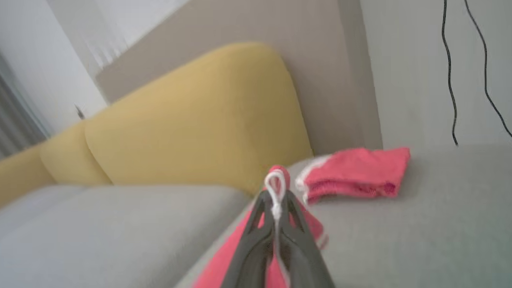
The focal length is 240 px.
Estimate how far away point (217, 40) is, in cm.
84.5
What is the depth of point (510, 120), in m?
0.77
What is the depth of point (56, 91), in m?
1.75
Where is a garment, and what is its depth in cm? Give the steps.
Position in the image: (360, 172)
Endpoints: (296, 179), (405, 170)
Span in the image = √((405 − 296)² + (179 − 170)²) = 109 px
Real span ≈ 15.9 cm
Depth = focal length × real span / span in the image = 240 × 15.9 / 109 = 35.0 cm
